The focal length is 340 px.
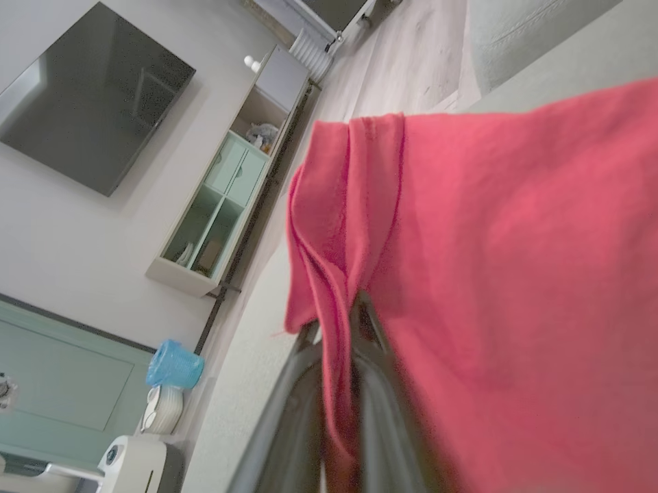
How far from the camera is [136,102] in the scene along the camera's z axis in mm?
2262

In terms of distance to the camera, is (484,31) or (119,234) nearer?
(484,31)

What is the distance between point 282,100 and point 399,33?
1.044m

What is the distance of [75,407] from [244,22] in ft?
10.461

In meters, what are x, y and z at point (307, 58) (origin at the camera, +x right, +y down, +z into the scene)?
(-0.182, -1.595, 2.992)

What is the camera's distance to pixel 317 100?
2865mm

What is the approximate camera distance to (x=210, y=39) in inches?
111.88

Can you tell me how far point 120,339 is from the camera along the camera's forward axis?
1.969 metres

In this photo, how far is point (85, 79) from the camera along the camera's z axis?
2.123 meters

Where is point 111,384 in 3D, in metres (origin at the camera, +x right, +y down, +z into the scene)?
(-1.269, 0.804, 1.916)

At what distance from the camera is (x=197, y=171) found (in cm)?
245.2

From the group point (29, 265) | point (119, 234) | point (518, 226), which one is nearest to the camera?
point (518, 226)

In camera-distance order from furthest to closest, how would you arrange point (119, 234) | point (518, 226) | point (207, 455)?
1. point (119, 234)
2. point (207, 455)
3. point (518, 226)

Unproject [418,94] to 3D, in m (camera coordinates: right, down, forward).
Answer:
(0.338, -0.574, 1.308)

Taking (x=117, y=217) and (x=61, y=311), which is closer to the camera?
(x=61, y=311)

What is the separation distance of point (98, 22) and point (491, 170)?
9.840ft

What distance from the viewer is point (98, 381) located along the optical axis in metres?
1.892

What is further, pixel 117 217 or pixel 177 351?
pixel 117 217

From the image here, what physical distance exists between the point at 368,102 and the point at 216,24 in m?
1.953

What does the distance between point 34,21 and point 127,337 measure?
2.042 meters

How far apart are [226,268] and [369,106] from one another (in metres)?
1.211

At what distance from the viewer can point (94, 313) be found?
189.6 cm

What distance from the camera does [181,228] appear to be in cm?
210.0
